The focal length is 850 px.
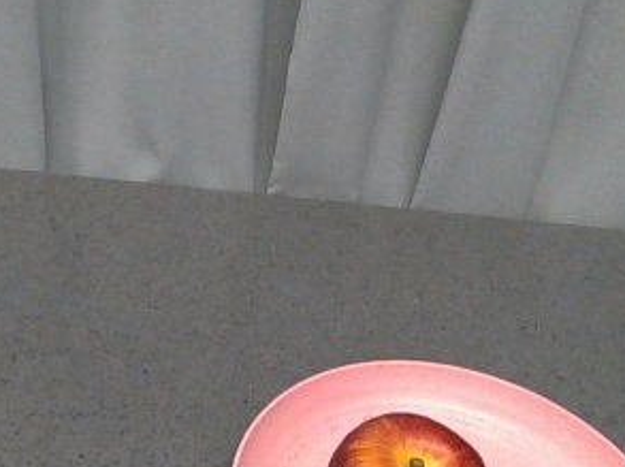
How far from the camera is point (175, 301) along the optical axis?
0.603m

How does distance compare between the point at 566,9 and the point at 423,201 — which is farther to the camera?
the point at 423,201

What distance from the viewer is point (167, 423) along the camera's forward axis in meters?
0.496

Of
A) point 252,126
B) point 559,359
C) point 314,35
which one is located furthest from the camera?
point 252,126

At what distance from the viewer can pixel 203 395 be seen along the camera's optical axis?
522 mm

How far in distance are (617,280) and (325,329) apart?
0.261 metres

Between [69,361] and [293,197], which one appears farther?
[293,197]

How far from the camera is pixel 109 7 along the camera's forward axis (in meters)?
0.682

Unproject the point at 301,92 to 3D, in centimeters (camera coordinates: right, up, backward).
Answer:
(-1.1, 11.4, -70.7)

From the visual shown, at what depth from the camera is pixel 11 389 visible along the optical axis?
502 mm

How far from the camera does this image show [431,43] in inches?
27.82

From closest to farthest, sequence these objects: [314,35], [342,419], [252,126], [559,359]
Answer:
1. [342,419]
2. [559,359]
3. [314,35]
4. [252,126]

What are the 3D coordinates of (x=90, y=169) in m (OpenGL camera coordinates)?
(-0.201, 0.058, -0.755)

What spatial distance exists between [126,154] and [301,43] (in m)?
0.185

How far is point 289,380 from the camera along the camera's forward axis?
0.546 m

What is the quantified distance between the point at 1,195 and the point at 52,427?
0.288 m

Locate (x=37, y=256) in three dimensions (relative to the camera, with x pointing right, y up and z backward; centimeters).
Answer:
(-21.0, -1.8, -62.8)

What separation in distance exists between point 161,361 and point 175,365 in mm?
11

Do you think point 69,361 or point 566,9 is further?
point 566,9

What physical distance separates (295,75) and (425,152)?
5.34 inches

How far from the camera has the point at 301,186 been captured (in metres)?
0.755

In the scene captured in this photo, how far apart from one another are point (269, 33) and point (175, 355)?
0.292 meters

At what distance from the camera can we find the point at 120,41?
2.283 ft
